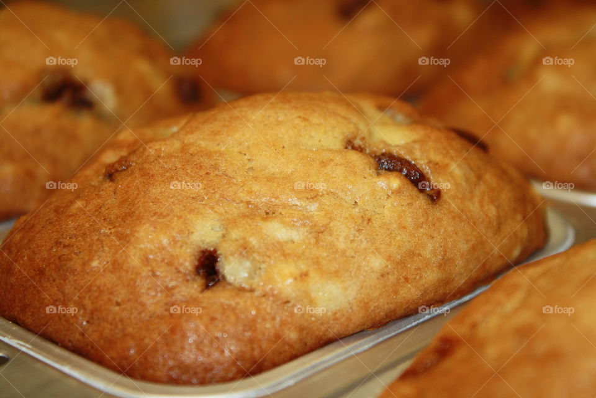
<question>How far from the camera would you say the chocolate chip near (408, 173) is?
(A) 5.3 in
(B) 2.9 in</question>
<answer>A</answer>
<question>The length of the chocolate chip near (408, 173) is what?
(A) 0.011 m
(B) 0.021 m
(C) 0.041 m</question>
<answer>A</answer>
